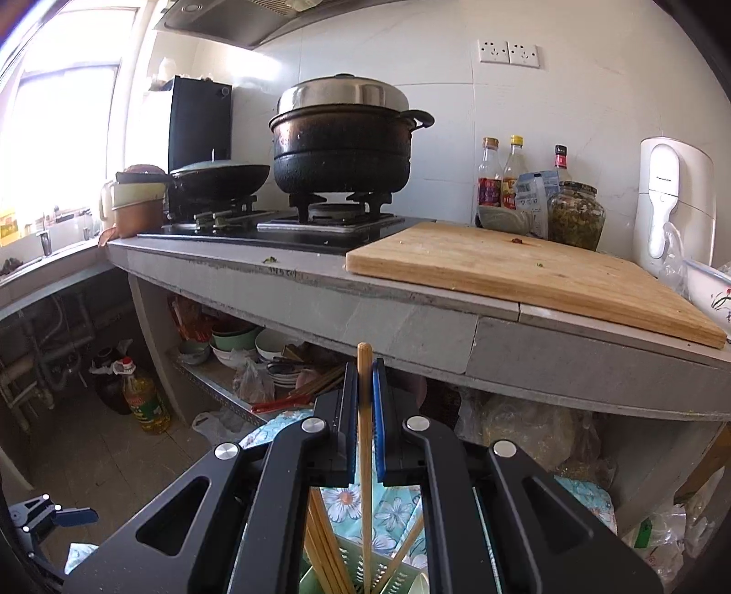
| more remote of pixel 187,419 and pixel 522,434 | pixel 187,419 |
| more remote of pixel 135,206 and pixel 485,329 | pixel 135,206 |
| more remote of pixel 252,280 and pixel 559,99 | pixel 559,99 |
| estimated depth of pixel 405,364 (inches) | 10 |
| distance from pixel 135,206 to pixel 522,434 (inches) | 46 |
